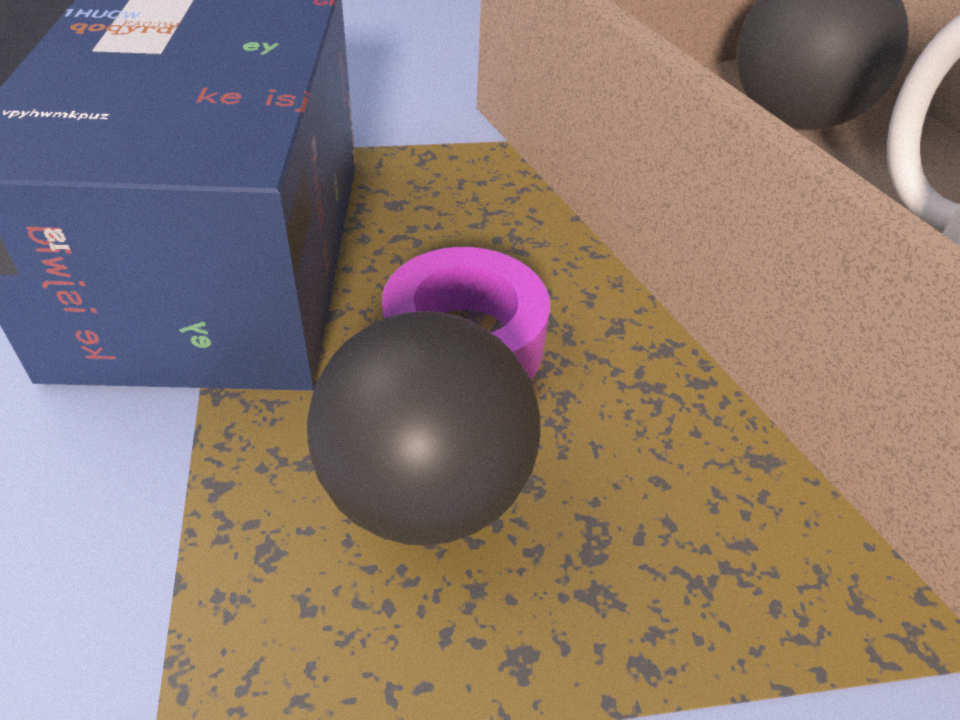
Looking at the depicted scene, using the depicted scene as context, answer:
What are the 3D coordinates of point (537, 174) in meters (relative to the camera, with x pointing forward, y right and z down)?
(0.323, 0.024, -0.076)

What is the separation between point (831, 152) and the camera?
1.111 feet

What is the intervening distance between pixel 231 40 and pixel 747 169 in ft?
0.511

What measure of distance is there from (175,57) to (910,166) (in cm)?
23.8

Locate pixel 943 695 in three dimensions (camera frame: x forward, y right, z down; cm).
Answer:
(18.2, 10.8, 7.8)

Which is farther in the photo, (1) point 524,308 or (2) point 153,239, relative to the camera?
(1) point 524,308

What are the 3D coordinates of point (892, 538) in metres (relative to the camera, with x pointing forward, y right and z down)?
(0.207, 0.109, 0.047)

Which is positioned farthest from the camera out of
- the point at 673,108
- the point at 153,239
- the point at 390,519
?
the point at 673,108

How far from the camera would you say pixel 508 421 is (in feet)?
0.567

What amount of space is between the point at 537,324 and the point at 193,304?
9.7cm

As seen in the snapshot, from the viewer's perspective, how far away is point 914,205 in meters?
0.268

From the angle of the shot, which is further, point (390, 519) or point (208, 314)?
point (208, 314)

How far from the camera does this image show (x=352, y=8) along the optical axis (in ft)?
1.408

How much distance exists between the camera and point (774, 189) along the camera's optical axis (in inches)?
8.16

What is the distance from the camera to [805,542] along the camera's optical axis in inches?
8.18

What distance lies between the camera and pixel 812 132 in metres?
0.350

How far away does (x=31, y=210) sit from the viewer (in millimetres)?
188

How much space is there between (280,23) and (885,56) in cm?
22.9

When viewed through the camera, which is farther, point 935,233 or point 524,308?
point 524,308

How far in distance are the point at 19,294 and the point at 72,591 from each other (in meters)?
0.079

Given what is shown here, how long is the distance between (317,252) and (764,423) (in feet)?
0.472

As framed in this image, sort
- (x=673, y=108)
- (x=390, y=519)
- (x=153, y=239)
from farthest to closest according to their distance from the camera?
1. (x=673, y=108)
2. (x=153, y=239)
3. (x=390, y=519)

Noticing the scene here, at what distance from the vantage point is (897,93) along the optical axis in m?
0.376
